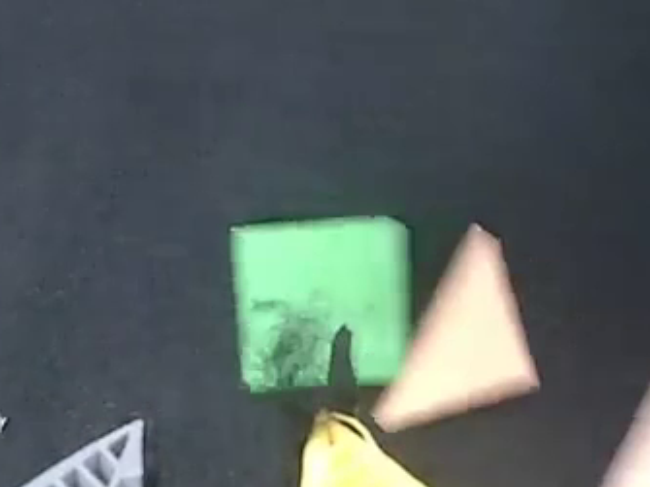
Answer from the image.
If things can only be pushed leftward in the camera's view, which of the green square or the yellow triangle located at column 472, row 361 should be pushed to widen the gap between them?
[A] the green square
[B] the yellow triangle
A
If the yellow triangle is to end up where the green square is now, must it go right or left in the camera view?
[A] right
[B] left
B
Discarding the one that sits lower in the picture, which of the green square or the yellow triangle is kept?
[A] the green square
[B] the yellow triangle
A
